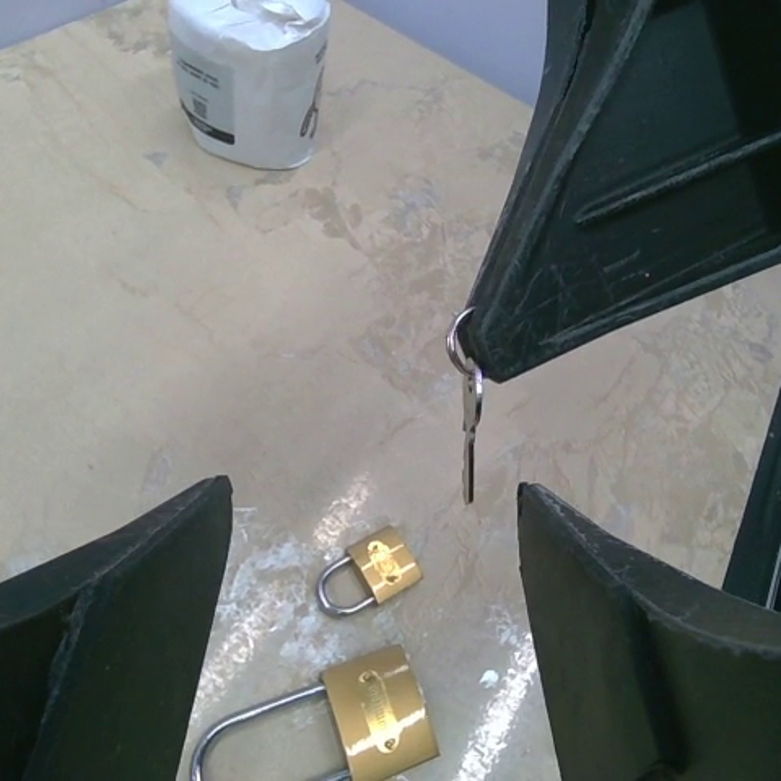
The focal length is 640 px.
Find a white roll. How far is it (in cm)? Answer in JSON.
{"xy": [246, 56], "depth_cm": 43.8}
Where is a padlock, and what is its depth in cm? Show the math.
Location: (384, 562)
Endpoints: (318, 599), (409, 551)
Size in pixels = √((409 - 318)² + (599 - 551)²) = 103 px
True size ≈ 5.7 cm
Distance = focal length × true size / size in pixels = 640 × 5.7 / 103 = 35.4 cm
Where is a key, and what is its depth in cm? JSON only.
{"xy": [471, 381], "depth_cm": 13.5}
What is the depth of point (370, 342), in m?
0.453
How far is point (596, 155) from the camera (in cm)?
12.8
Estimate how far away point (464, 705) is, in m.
0.338
